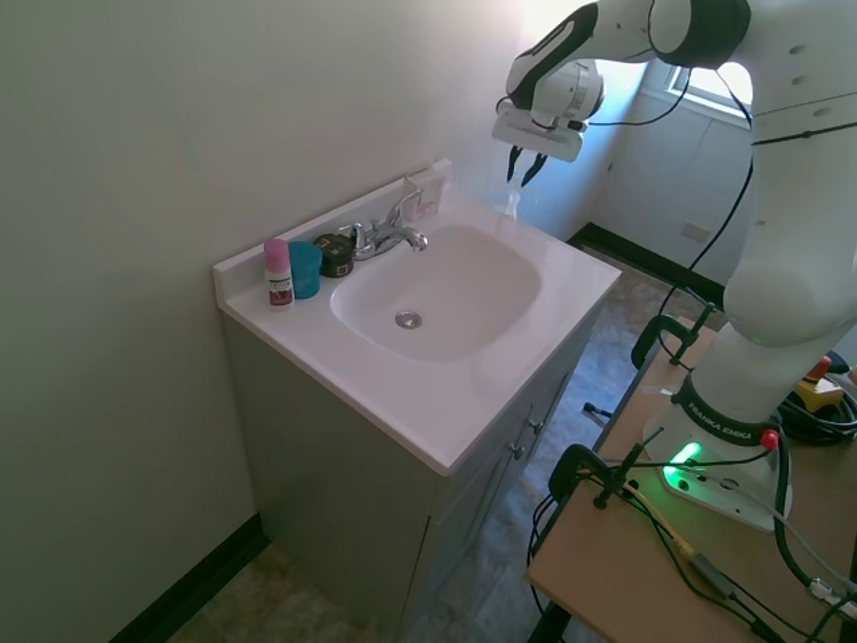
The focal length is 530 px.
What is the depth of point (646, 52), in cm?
75.7
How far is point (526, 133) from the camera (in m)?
1.12
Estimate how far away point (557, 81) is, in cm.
92.4
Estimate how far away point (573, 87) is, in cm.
93.3
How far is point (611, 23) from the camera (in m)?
0.75
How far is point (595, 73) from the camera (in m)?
0.94
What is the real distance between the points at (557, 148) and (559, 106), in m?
0.19
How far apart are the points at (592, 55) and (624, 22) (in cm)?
7.0
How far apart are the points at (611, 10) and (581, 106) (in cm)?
21.1
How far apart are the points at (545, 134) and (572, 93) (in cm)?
18.7
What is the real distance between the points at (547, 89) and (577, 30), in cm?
14.4
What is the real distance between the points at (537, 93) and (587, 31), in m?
0.16
